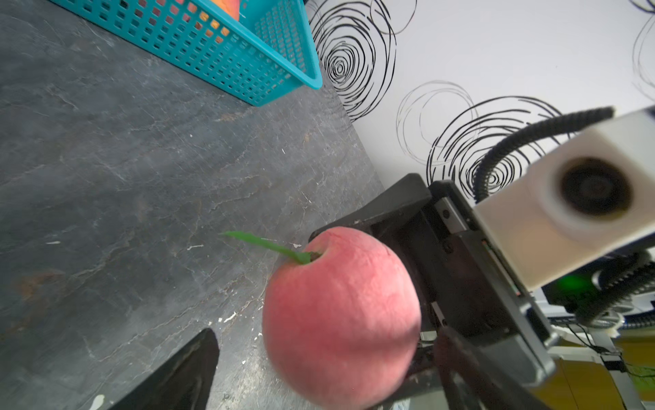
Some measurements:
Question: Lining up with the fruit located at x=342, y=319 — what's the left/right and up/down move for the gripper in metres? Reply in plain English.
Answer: Roughly 0.006 meters right and 0.019 meters up.

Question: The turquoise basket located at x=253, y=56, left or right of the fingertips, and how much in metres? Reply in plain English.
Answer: Maybe 0.084 meters left.

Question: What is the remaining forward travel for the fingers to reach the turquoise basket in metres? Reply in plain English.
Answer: The turquoise basket: 0.250 meters.

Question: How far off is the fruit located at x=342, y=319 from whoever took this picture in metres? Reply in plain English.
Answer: About 0.081 meters.

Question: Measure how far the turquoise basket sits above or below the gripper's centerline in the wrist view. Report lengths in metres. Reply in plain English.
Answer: I'd say 0.115 meters up.

